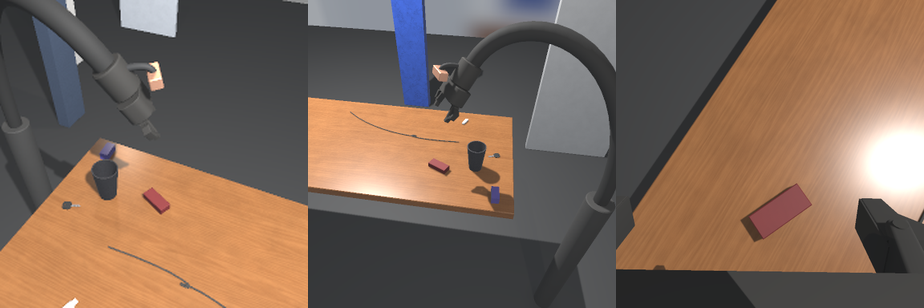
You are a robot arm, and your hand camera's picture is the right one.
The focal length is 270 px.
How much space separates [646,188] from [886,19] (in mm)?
1061

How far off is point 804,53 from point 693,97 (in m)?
0.922

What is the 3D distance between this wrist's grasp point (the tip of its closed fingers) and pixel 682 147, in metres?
0.286

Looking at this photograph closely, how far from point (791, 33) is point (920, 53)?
7.70 inches

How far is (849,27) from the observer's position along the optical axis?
16.26 inches

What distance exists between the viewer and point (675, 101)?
3.999 feet

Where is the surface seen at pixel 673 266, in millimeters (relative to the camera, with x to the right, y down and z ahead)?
(-120, 140, 332)

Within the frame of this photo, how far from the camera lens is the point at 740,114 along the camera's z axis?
1.242ft

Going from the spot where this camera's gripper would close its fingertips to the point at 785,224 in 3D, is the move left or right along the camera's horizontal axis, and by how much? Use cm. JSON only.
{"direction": "right", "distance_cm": 3.0}

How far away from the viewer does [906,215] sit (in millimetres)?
352

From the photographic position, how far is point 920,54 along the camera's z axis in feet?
1.328

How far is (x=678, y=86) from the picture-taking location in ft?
4.056

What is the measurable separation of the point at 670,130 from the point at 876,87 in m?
0.994

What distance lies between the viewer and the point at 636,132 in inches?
46.57

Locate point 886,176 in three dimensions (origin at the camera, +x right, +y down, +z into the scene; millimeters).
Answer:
(156, 30, 363)

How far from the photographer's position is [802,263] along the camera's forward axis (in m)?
0.336

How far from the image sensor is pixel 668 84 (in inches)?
48.72

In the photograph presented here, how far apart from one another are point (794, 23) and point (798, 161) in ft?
0.708

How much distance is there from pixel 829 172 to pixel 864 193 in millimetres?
52

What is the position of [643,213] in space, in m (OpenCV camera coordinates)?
(-0.164, 0.078, 0.346)
